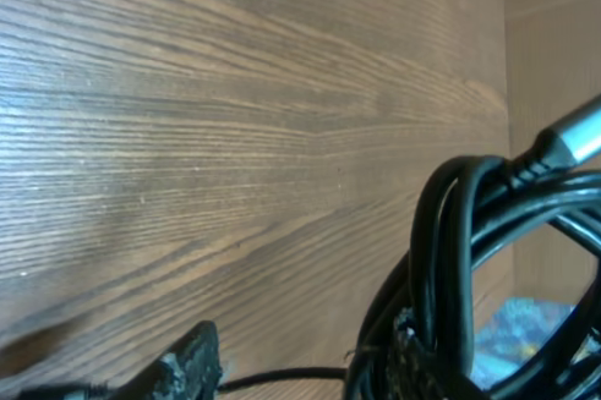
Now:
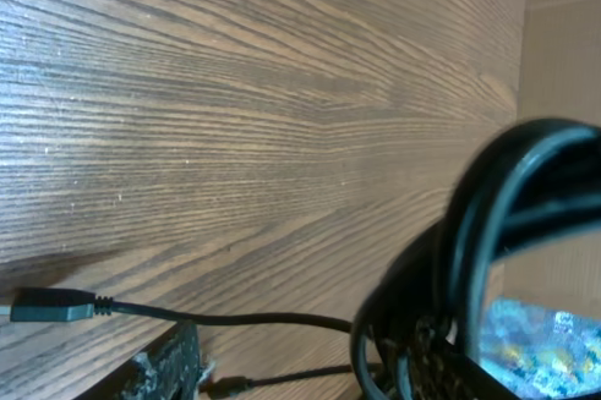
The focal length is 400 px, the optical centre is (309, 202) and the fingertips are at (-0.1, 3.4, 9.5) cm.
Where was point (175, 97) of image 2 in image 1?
[183, 114]
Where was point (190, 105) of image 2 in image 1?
[196, 121]
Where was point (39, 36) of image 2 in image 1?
[74, 71]
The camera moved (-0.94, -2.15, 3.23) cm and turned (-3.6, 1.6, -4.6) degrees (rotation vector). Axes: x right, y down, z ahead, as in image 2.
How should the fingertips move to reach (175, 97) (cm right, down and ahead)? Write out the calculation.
In image 1: (183, 114)
Lens distortion: small
With the camera's turn undone = (183, 114) rotated by (3.6, -1.6, 4.6) degrees = (177, 76)
Disparity in y = 76 - 97 = -21 px
Pixels from centre = 76 - 202 = -126 px
Depth = (focal length * move down - pixels from centre * move ahead) / disparity = (400 * (-2.15) - (-126) * 3.23) / (-21) = (-860 - (-406.98)) / (-21) = -453.02 / (-21) = 21.6 cm
Right of the camera = (x - centre x) * depth / focal length = (175 - 309) * 21.6 / 400 = -7.2 cm
Down from the camera = (y - centre y) * depth / focal length = (97 - 202) * 21.6 / 400 = -5.7 cm
From the fingertips = (right, down, depth) - fingertips = (-7.2, -5.7, 21.6) - (-0.1, 3.4, 9.5) = (-7.1, -9.1, 12.1) cm
Between the fingers? no
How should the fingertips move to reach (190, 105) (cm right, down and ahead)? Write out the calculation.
In image 1: (196, 121)
Lens distortion: small
With the camera's turn undone = (196, 121) rotated by (3.6, -1.6, 4.6) degrees = (190, 84)
Disparity in y = 84 - 105 = -21 px
Pixels from centre = 84 - 202 = -118 px
Depth = (focal length * move down - pixels from centre * move ahead) / disparity = (400 * (-2.15) - (-118) * 3.23) / (-21) = (-860 - (-381.14)) / (-21) = -478.86 / (-21) = 22.8 cm
Right of the camera = (x - centre x) * depth / focal length = (190 - 309) * 22.8 / 400 = -6.8 cm
Down from the camera = (y - centre y) * depth / focal length = (105 - 202) * 22.8 / 400 = -5.5 cm
From the fingertips = (right, down, depth) - fingertips = (-6.8, -5.5, 22.8) - (-0.1, 3.4, 9.5) = (-6.7, -8.9, 13.3) cm
Between the fingers? no
